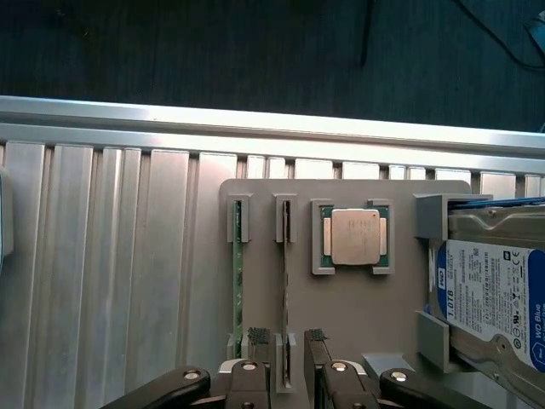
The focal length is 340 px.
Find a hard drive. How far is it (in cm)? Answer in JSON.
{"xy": [487, 270], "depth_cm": 19.8}
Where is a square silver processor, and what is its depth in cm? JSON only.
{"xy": [354, 226], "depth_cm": 25.8}
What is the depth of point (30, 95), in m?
1.097
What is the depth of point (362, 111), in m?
1.146
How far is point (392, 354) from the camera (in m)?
0.271
